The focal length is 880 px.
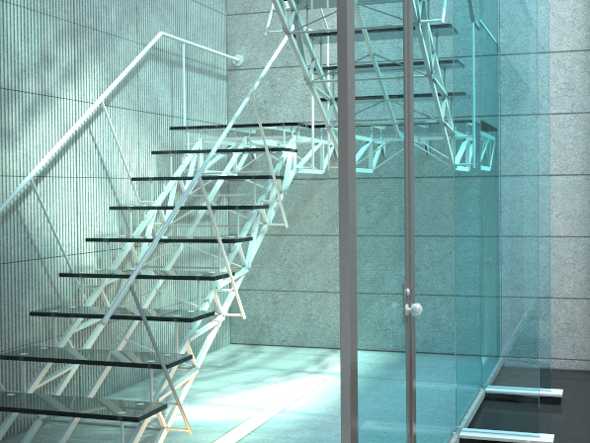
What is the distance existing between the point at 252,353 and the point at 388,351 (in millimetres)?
3388

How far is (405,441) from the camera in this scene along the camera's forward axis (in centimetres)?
307

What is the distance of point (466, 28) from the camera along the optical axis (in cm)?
400

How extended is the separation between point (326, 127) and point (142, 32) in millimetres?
1315

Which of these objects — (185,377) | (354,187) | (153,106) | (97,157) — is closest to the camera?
(354,187)

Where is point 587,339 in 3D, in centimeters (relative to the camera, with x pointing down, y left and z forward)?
(77, -191, 568)

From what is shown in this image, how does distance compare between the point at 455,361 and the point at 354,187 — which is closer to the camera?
the point at 354,187

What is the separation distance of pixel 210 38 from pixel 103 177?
68.4 inches

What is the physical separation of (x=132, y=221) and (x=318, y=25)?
6.74 feet

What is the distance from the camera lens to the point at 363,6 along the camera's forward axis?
253 centimetres

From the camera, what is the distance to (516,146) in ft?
12.9

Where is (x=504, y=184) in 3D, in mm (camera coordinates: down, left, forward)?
(-169, -955, 3969)

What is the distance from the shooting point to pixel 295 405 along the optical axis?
4619mm

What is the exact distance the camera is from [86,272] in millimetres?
4312

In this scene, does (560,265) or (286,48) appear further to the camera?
(286,48)

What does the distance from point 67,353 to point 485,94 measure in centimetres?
221

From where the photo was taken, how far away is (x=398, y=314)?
9.73ft

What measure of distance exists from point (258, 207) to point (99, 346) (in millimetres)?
1203

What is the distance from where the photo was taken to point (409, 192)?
311cm

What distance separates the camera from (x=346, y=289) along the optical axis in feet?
7.73

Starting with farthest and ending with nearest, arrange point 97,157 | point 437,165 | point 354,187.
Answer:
point 97,157
point 437,165
point 354,187

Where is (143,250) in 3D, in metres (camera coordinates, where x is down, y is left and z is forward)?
(0.16, 0.84, 4.88)

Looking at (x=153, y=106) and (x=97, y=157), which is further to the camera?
(x=153, y=106)
